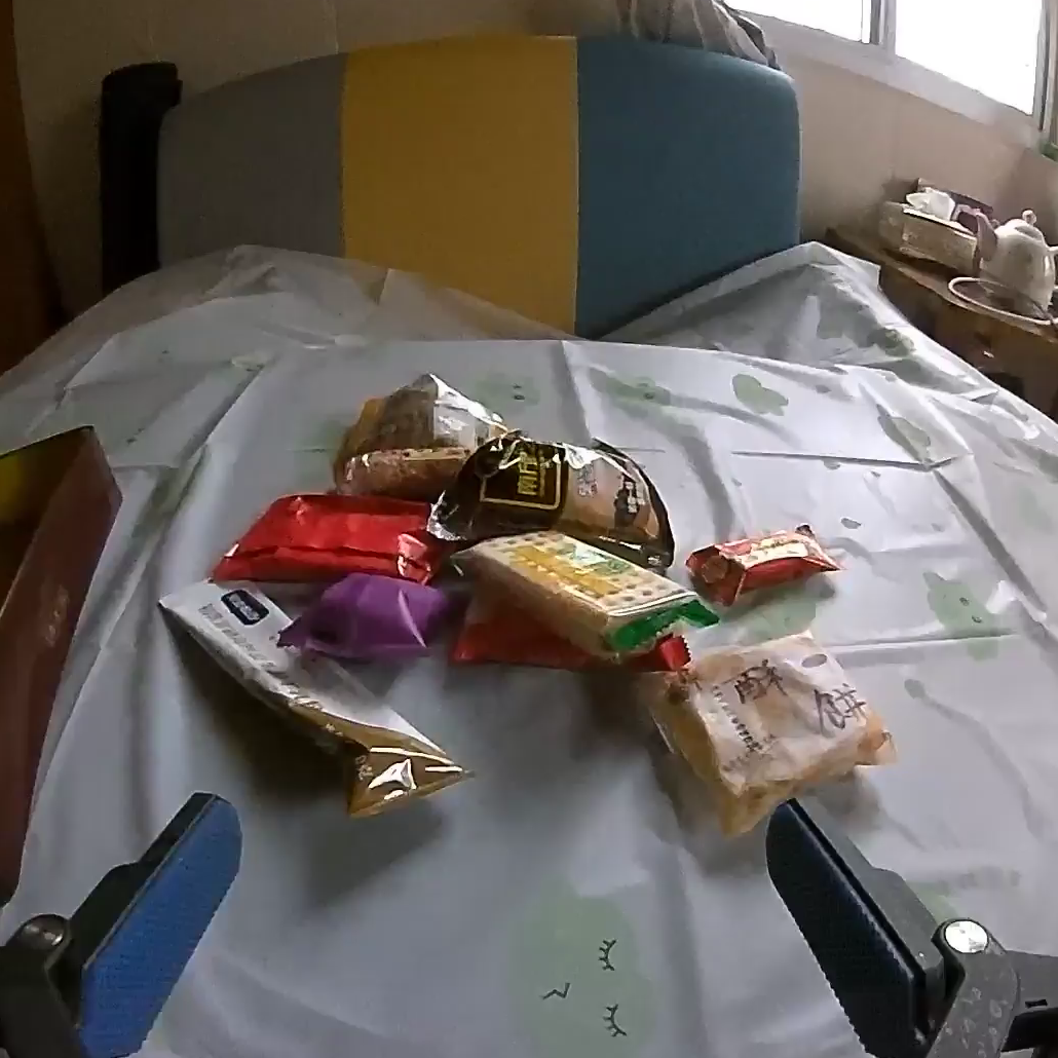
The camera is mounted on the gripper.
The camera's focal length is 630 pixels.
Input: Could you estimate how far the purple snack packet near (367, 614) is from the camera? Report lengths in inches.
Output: Depth: 9.0 inches.
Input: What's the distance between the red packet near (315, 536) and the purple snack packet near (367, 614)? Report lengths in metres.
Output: My estimate is 0.080 metres.
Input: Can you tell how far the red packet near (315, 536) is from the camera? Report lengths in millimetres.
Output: I'd say 289 millimetres.
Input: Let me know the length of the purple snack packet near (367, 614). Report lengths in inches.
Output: 2.0 inches end to end.
